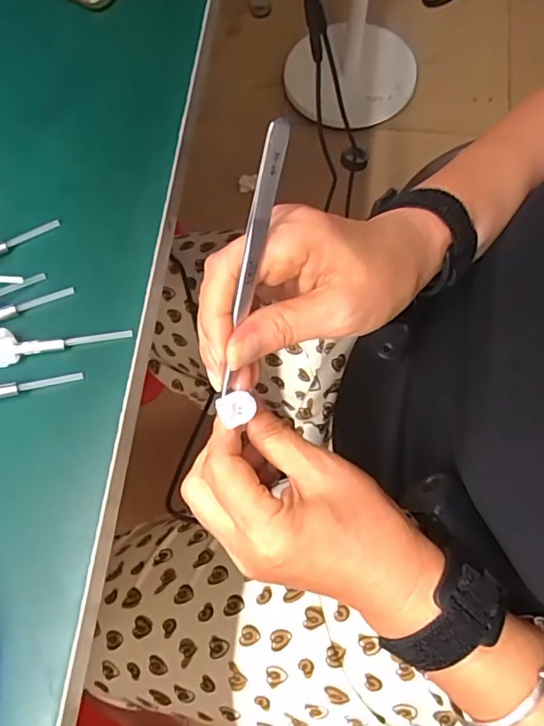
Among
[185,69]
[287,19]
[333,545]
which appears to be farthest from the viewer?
[287,19]

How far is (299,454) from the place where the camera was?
0.263 metres

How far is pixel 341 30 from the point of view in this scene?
46.28 inches

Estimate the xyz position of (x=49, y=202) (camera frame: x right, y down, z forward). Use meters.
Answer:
(-0.129, -0.093, 0.310)

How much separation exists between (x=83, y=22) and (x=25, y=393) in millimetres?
253

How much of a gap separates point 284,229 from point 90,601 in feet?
0.617

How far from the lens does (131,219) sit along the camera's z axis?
0.307 meters

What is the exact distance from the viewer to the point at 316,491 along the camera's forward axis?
0.253 metres

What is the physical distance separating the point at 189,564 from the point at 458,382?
0.291m

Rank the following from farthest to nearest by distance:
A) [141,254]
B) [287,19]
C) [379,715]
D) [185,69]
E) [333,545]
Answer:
1. [287,19]
2. [379,715]
3. [185,69]
4. [141,254]
5. [333,545]

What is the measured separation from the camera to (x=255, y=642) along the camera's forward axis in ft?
1.389

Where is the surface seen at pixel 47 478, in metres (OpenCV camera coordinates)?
(-0.110, 0.056, 0.258)

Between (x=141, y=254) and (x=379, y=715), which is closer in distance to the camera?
(x=141, y=254)

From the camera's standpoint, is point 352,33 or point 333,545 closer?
point 333,545

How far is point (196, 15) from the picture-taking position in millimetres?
355

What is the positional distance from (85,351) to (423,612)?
20.8cm

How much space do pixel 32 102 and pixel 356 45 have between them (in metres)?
1.030

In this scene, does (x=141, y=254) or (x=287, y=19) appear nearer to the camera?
(x=141, y=254)

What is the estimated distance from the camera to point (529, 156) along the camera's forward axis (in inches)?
13.05

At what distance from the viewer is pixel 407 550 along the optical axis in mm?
248

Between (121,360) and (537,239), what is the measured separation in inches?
9.08

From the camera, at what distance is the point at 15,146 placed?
1.081 feet

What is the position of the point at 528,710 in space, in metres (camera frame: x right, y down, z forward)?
(0.116, 0.158, 0.243)
